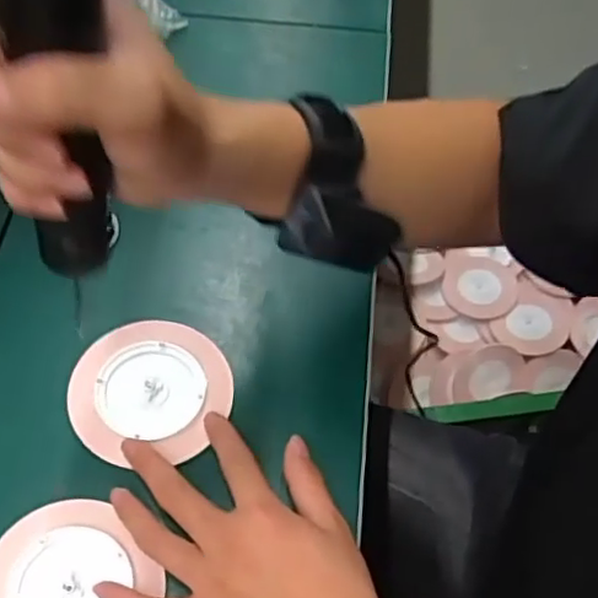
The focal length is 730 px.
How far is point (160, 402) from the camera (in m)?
0.453
